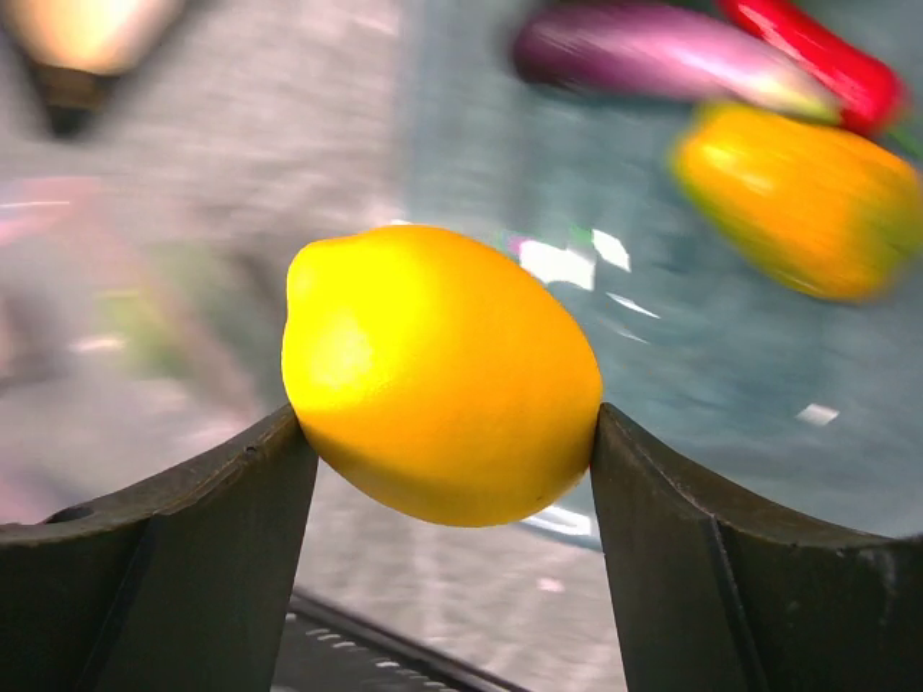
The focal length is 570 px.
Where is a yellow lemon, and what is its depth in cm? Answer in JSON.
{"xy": [443, 382], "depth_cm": 11.3}
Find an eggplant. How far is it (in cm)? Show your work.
Pixel: (616, 49)
Opposite edges: (517, 34), (802, 70)
Apparent size = √((802 - 517)² + (70 - 34)²) = 287 px
Actual size ≈ 14.0 cm
Distance from the camera = focal length · actual size / apparent size = 570 · 14.0 / 287 = 27.8 cm
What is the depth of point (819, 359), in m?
0.282
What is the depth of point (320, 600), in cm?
42.3
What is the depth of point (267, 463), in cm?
10.9
